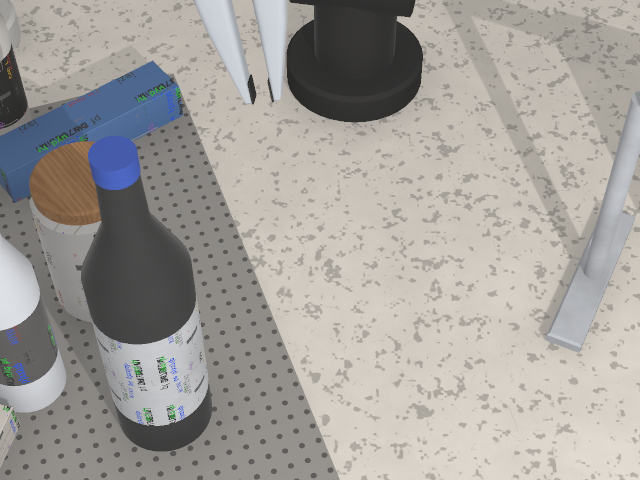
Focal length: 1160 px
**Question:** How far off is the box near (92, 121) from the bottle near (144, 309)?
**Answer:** 372 mm

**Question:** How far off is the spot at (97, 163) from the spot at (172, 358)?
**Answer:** 182 mm

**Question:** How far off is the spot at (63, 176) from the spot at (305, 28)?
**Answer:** 376 mm

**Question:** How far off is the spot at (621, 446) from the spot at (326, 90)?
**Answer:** 441 mm

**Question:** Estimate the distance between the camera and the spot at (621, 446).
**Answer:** 921 mm

